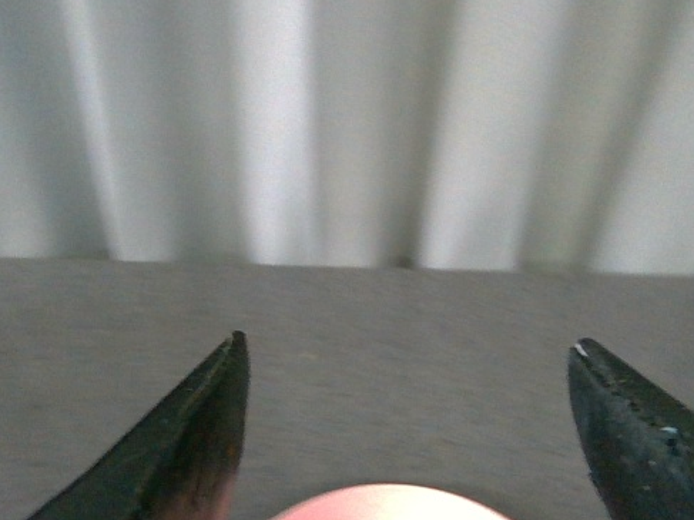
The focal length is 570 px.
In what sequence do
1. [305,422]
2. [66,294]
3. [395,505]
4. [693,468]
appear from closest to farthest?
[693,468]
[395,505]
[305,422]
[66,294]

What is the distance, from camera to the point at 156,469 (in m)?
0.070

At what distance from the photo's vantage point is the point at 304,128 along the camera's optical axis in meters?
0.474

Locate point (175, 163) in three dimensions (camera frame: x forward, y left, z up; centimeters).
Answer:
(51.8, 15.6, 8.9)

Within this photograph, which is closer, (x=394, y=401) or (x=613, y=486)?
(x=613, y=486)

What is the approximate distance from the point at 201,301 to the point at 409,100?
265mm

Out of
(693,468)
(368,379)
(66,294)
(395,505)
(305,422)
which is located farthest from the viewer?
(66,294)

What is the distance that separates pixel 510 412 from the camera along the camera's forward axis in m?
0.437

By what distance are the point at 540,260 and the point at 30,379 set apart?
1.530 feet

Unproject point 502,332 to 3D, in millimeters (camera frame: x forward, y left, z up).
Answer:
(512, -139, -65)

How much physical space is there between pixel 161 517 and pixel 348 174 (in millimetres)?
454

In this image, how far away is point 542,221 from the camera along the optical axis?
0.536m

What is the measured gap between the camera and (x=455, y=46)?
17.40 inches

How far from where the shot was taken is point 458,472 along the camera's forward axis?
15.45 inches

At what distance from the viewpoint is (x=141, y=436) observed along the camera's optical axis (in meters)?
0.075

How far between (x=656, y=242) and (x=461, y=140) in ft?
0.760

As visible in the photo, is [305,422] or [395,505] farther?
[305,422]

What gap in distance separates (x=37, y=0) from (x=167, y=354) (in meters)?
0.303

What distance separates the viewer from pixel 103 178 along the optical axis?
515 mm

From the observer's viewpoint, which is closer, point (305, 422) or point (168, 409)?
point (168, 409)

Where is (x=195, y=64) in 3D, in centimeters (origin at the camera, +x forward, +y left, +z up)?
(46.8, 12.6, 16.3)

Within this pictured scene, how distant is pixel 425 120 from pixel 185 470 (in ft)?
1.476

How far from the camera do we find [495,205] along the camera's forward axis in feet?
1.716
